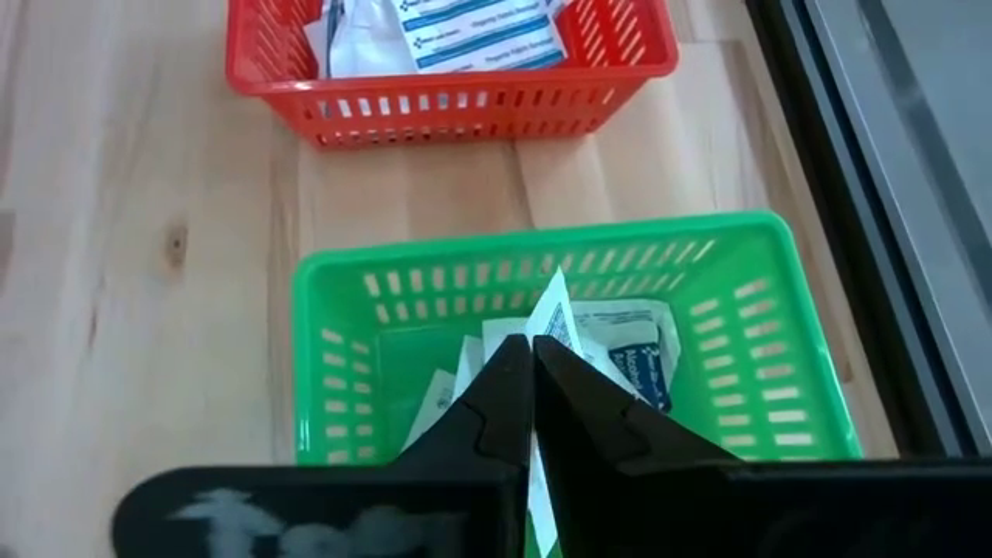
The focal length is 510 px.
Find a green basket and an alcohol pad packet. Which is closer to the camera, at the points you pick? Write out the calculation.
Green basket: pixel (391, 301), depth: about 17.1 cm
Alcohol pad packet: pixel (470, 36), depth: about 20.6 cm
Compare the depths: 17.1 < 20.6
Answer: green basket
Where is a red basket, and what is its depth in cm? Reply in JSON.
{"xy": [535, 103], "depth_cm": 19.0}
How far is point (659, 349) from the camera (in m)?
0.20
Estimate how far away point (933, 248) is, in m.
0.23
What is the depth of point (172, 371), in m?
0.19
